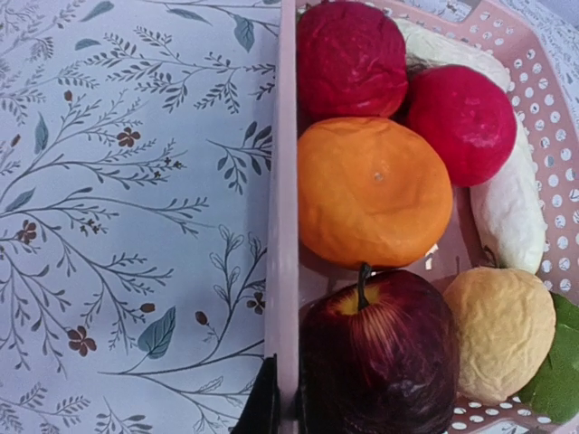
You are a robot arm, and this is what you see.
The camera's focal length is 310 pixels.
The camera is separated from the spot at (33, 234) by 0.147 m.
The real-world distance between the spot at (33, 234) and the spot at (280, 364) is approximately 0.173 m.
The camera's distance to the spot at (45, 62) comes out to 0.168 m.
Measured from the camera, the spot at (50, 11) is 0.177 m away.
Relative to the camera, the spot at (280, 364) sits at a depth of 0.076 m.
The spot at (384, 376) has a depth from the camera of 0.091 m.
